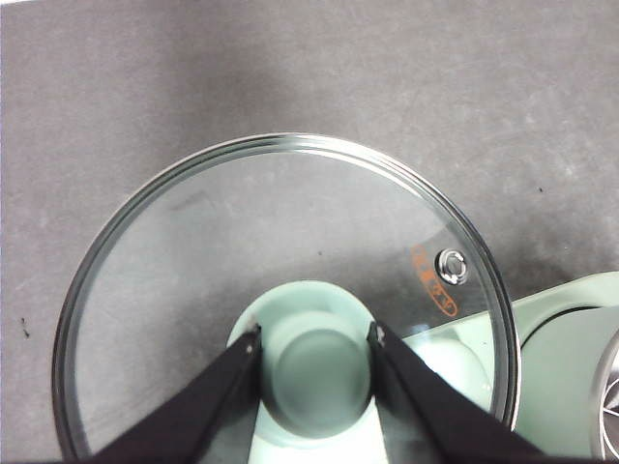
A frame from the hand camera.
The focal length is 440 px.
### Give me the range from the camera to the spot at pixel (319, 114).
40.8 centimetres

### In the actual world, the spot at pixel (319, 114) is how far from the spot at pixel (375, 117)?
5.4 centimetres

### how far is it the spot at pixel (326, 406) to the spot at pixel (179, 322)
27.4 centimetres

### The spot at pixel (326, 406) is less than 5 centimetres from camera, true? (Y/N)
N

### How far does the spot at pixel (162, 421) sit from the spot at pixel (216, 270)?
28.7 centimetres

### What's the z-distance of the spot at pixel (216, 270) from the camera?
35.8 centimetres

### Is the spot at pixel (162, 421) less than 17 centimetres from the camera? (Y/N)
Y

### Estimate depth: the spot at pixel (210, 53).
40.6 centimetres

